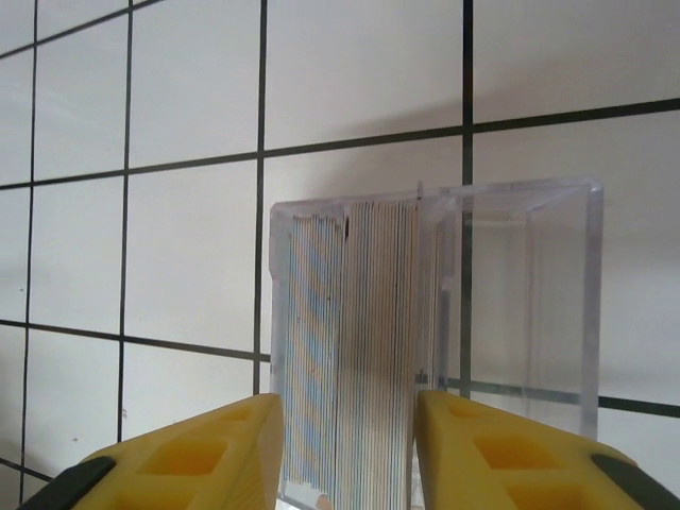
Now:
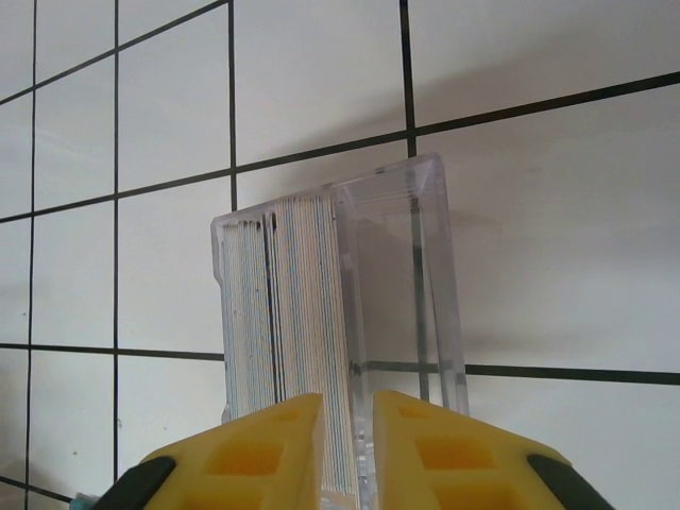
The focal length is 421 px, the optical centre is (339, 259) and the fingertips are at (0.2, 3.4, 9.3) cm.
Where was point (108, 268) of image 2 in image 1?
[116, 249]
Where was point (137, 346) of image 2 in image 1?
[147, 335]
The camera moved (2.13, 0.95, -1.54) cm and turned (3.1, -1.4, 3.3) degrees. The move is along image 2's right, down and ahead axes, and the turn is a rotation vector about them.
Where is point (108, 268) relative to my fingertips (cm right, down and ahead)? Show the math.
Same point in image 1: (116, 249)
Lens distortion: small
With the camera's turn undone = (116, 249) rotated by (-3.1, 1.4, -3.3) degrees = (129, 284)
Disparity in x = 129 − 108 = 21 px
Pixels from centre = 129 − 339 = -210 px
Depth = (focal length × move right − pixels from centre × move ahead) / disparity = (421 × 2.13 − (-210) × (-1.54)) / 21 = (896.73 − 323.4) / 21 = 573.33 / 21 = 27.3 cm
Right of the camera = (x − centre x) × depth / focal length = (108 − 339) × 27.3 / 421 = -15.0 cm
Down from the camera = (y − centre y) × depth / focal length = (268 − 259) × 27.3 / 421 = 0.6 cm
Offset = (right, down, depth) − fingertips = (-15.0, 0.6, 27.3) − (0.2, 3.4, 9.3) = (-15.2, -2.8, 18.0) cm
Is that point where the fingertips would close? no
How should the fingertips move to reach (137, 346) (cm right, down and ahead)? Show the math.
Same point in image 1: (147, 335)
Lens distortion: small
With the camera's turn undone = (147, 335) rotated by (-3.1, 1.4, -3.3) degrees = (162, 369)
Disparity in x = 162 − 137 = 25 px
Pixels from centre = 162 − 339 = -177 px
Depth = (focal length × move right − pixels from centre × move ahead) / disparity = (421 × 2.13 − (-177) × (-1.54)) / 25 = (896.73 − 272.58) / 25 = 624.15 / 25 = 25.0 cm
Right of the camera = (x − centre x) × depth / focal length = (137 − 339) × 25.0 / 421 = -12.0 cm
Down from the camera = (y − centre y) × depth / focal length = (346 − 259) × 25.0 / 421 = 5.2 cm
Offset = (right, down, depth) − fingertips = (-12.0, 5.2, 25.0) − (0.2, 3.4, 9.3) = (-12.2, 1.8, 15.7) cm
Is that point where the fingertips would close? no
